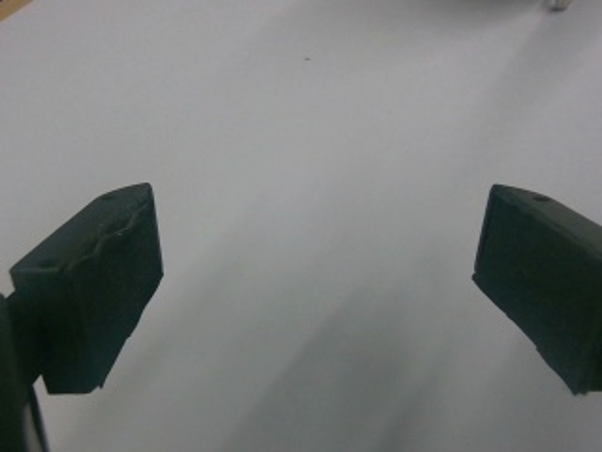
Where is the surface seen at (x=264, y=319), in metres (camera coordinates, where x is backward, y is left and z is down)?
(-0.139, 0.013, 0.032)

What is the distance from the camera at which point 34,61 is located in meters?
0.272

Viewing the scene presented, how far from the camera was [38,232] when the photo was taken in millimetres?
182

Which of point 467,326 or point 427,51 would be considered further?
point 427,51

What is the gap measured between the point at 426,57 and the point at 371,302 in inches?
5.15

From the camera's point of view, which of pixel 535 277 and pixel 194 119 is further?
pixel 194 119

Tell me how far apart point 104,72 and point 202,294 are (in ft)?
0.579

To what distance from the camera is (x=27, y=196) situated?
19.7 cm

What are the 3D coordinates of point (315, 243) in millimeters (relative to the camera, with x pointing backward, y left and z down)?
(-152, -5, 7)

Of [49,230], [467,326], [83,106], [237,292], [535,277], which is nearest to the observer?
[535,277]

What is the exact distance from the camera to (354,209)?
0.157 m

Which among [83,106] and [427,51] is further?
[83,106]

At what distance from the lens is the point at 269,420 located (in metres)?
0.120

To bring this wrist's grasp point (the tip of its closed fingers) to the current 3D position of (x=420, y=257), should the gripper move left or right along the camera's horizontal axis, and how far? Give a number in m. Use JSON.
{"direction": "right", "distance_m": 0.038}

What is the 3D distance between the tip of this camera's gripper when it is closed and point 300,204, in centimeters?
5.6

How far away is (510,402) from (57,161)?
22.3 cm

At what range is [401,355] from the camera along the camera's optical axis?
0.124 meters

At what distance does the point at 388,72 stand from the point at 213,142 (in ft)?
0.298

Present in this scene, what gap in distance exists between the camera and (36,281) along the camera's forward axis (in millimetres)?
65

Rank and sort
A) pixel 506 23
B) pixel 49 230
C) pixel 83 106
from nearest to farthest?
pixel 49 230 < pixel 506 23 < pixel 83 106

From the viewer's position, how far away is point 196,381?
13.1 cm

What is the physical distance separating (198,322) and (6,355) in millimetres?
90

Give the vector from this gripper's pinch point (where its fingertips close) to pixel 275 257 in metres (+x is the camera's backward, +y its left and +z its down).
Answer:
(-0.044, 0.012, 0.016)

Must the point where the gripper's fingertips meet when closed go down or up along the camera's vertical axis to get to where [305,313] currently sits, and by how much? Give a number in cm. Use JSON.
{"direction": "down", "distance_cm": 3.4}

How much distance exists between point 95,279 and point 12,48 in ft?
1.016

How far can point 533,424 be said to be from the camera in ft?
0.354

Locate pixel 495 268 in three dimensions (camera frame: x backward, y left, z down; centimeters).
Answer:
(-9.1, -4.3, 0.9)
